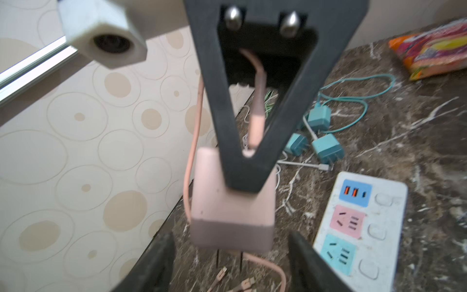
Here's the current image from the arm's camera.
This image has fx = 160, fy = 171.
The plug at (297, 143), left or right of the fingertips, and how much? Answer in millimeters.
=> 149 right
How far the fingers are from the multi-colour power strip? Answer in millimeters. Leave out the unit.
=> 202
Would a 600 mm advance of the TCP along its approach vector fall short of the plug at (297, 143)? Write 1 for yes and 0 for no.
=> 0
